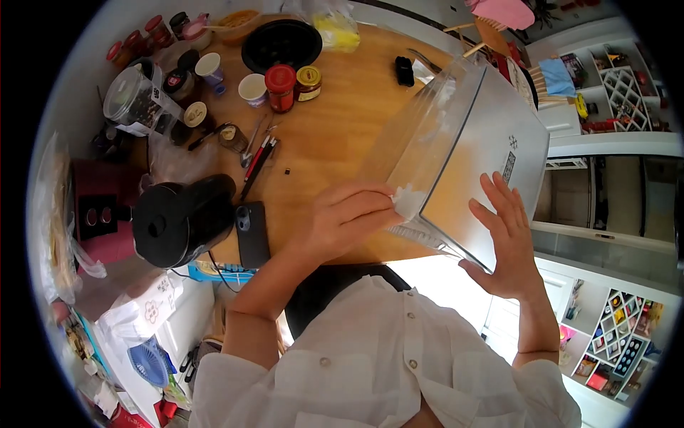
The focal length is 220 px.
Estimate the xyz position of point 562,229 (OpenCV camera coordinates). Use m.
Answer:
(2.158, 0.112, 1.572)

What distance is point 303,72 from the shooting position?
412 millimetres

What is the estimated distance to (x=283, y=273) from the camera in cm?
26.9

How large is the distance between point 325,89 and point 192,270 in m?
0.79

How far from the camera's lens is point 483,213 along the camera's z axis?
21.4 centimetres

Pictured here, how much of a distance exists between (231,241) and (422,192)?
0.47 meters

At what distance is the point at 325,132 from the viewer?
1.727ft

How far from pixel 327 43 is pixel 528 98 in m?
1.91

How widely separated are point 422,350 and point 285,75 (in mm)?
505

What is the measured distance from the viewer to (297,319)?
1.580 feet

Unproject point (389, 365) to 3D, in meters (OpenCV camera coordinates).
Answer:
(0.031, 0.151, 0.188)

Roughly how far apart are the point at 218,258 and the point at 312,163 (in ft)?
1.14

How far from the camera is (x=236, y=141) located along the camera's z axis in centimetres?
40.7

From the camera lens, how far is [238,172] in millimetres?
480

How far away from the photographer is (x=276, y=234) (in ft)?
1.73

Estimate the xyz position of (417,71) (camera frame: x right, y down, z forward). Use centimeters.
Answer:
(19.5, -49.4, 59.6)

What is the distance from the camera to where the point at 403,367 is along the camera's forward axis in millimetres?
188
